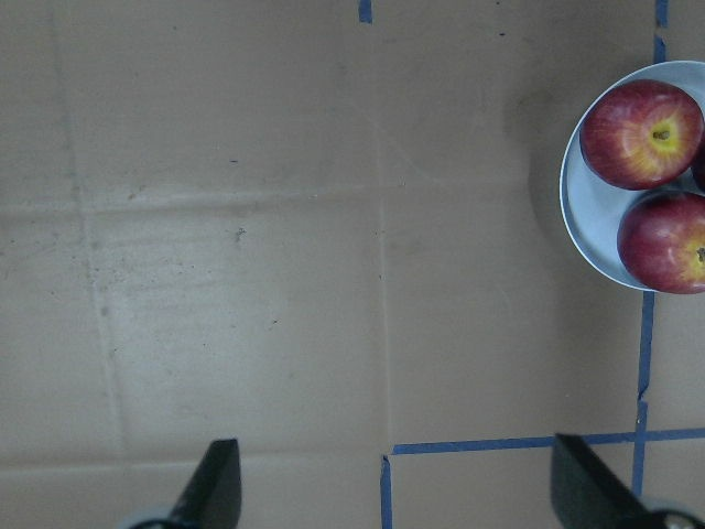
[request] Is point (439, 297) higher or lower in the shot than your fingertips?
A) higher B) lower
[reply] A)
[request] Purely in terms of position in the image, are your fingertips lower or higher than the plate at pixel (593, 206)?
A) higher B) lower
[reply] B)
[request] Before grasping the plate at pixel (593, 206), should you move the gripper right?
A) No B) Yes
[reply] B)
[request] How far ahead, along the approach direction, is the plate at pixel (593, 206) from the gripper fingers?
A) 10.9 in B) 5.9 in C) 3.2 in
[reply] A)
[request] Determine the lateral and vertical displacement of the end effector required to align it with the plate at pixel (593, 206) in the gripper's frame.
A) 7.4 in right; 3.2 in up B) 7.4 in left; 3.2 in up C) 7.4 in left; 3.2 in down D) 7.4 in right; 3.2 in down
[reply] A)
